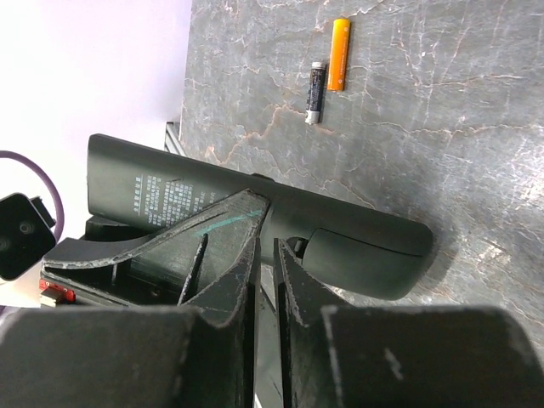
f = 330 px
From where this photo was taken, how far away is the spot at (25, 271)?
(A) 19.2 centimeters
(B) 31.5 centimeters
(A)
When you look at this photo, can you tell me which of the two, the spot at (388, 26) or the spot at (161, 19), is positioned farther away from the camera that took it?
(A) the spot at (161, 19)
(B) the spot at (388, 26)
(A)
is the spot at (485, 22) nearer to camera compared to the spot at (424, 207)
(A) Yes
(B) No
(A)
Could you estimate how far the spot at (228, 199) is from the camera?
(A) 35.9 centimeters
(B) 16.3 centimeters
(B)
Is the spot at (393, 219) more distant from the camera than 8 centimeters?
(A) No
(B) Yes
(B)
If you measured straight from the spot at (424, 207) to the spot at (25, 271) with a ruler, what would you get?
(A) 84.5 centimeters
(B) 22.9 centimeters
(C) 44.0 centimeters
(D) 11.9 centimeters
(B)
